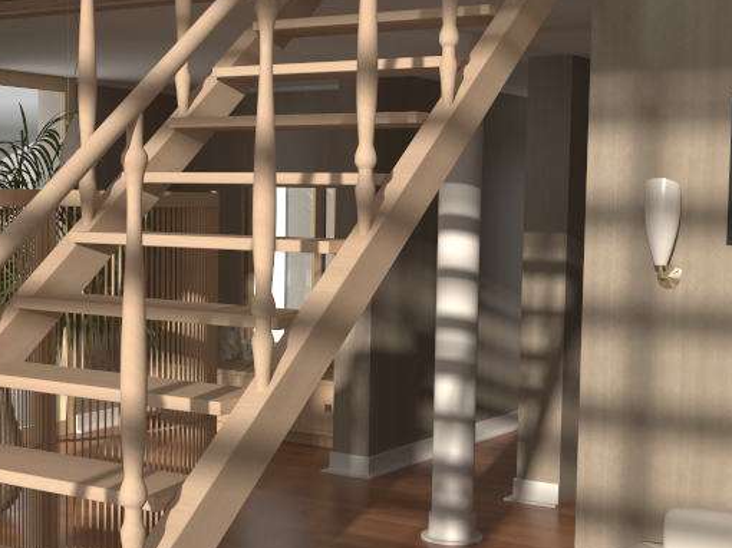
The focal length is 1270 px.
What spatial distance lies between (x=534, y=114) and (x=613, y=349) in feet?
9.14

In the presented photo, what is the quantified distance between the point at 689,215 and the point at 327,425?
4.44 metres

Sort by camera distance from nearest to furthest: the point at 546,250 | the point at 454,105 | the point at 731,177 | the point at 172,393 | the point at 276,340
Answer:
the point at 172,393 < the point at 454,105 < the point at 731,177 < the point at 546,250 < the point at 276,340

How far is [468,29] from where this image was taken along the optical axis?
19.0ft

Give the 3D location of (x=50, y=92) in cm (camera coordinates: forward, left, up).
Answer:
(837, 207, 119)

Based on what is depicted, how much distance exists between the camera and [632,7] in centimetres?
418

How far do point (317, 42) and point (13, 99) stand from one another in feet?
8.75

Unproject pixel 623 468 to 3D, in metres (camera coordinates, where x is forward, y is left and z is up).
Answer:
(4.26, -0.86, -0.65)

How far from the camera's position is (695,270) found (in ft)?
13.5

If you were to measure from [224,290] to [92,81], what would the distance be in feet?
18.9

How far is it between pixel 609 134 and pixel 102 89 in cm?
528

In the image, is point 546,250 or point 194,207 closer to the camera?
point 194,207

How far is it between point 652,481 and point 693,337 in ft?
1.64

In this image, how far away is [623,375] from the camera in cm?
425

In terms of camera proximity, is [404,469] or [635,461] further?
[404,469]

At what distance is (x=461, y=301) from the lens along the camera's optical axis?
599cm

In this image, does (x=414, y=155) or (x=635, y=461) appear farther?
(x=635, y=461)

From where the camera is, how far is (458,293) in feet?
19.6

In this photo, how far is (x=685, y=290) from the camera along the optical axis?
413cm

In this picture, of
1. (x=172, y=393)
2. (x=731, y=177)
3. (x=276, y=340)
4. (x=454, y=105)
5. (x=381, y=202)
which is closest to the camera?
(x=172, y=393)

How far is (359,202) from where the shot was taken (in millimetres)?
3128

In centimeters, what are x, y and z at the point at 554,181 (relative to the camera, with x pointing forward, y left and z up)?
(678, -100, 49)

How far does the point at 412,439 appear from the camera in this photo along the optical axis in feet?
25.9
